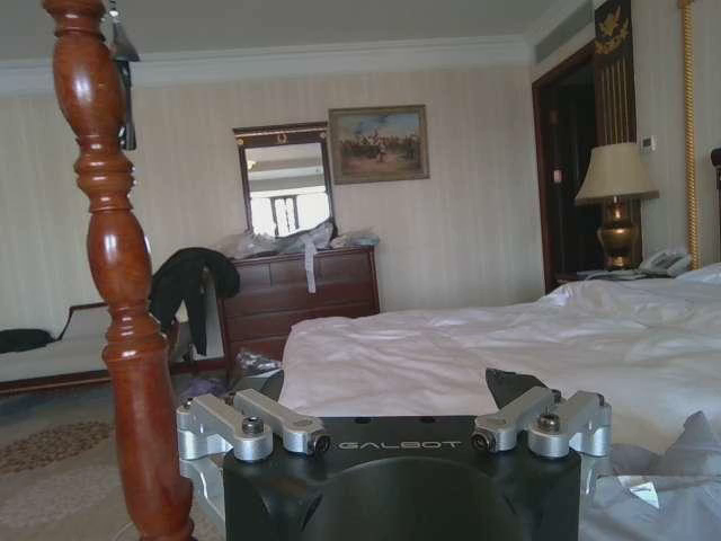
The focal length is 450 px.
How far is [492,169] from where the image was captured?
3.836 m

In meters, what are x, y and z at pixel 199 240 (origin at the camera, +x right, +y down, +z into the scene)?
(-1.314, -0.288, 3.580)

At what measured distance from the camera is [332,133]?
363.4 centimetres

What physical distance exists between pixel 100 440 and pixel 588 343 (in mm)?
2483

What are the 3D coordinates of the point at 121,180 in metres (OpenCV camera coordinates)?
(-0.335, -0.132, 0.612)

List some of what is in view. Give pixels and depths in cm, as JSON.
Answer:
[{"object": "jacket", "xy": [665, 479], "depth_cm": 46.2}]

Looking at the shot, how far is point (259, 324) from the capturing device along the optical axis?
3.209 meters

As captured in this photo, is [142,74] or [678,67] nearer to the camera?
[678,67]

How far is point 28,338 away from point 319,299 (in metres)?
2.194

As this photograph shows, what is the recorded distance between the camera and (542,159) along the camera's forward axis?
3777 millimetres

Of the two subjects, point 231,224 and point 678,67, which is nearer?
point 678,67

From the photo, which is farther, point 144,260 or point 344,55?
point 344,55

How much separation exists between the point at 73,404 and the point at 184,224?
150.6 centimetres

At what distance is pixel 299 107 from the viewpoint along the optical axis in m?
3.609

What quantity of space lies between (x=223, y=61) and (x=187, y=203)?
1165mm

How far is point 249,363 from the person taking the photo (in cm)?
313.5

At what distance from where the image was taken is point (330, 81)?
11.892ft

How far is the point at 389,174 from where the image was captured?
3721 mm
